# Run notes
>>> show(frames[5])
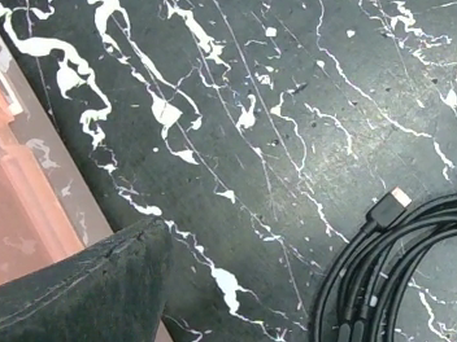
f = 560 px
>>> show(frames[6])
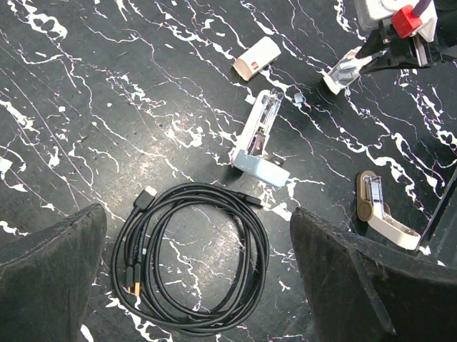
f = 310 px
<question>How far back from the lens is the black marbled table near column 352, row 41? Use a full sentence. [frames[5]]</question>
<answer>From the look of it, the black marbled table near column 352, row 41 is 33.8 centimetres from the camera.</answer>
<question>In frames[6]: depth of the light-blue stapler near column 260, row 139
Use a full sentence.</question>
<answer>Relative to the camera, the light-blue stapler near column 260, row 139 sits at a depth of 34.7 centimetres.</answer>
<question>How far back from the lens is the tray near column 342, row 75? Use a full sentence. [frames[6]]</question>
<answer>The z-distance from the camera to the tray near column 342, row 75 is 41.4 centimetres.</answer>
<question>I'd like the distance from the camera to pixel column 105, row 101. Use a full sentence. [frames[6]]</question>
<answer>The camera is separated from pixel column 105, row 101 by 32.8 centimetres.</answer>
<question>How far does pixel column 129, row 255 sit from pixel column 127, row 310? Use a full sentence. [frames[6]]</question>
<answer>The estimated distance from pixel column 129, row 255 to pixel column 127, row 310 is 5.5 centimetres.</answer>
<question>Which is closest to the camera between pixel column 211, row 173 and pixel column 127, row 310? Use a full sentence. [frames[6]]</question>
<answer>Comparing pixel column 211, row 173 with pixel column 127, row 310, the nearer to the camera is pixel column 127, row 310.</answer>
